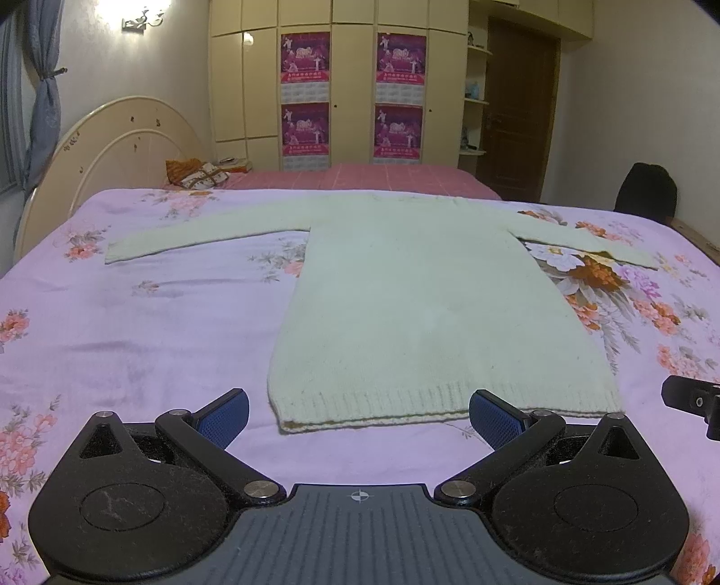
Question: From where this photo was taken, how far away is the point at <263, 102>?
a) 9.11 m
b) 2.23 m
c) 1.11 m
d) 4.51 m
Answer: b)

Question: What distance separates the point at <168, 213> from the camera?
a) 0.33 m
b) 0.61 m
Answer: b)

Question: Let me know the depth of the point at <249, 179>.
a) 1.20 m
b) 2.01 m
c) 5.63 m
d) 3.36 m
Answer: b)

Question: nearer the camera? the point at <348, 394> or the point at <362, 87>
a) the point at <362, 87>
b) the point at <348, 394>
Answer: b)

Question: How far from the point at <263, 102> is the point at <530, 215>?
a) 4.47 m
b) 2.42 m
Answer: b)

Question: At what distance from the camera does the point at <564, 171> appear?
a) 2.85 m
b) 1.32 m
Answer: a)

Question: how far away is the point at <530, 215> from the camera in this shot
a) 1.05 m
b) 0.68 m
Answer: b)

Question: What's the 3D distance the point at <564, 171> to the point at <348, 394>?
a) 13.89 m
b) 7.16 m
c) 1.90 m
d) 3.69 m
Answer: d)

